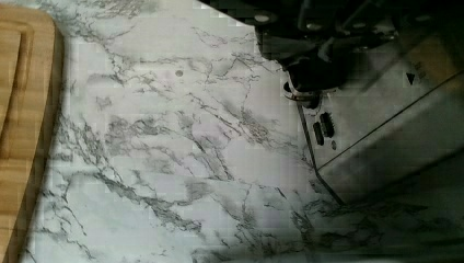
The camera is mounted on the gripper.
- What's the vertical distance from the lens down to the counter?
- around 10.0 inches
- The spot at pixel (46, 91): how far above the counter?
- around 0.7 inches
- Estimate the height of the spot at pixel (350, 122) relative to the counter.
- around 3.5 inches
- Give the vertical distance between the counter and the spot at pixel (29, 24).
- around 0.7 inches
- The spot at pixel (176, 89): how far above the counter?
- around 0.0 inches
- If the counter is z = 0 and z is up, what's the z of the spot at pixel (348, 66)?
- around 4.1 inches
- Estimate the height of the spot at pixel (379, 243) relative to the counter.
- around 0.0 inches
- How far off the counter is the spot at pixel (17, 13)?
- around 0.8 inches
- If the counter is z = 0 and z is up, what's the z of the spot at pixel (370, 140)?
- around 3.9 inches
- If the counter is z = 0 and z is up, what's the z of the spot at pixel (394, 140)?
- around 4.5 inches
